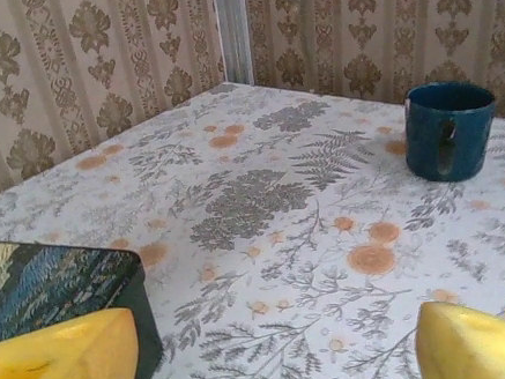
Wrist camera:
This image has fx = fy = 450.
The real width of the dark blue cup is roughly 8.2 cm.
The dark blue cup is at a depth of 43.4 cm.
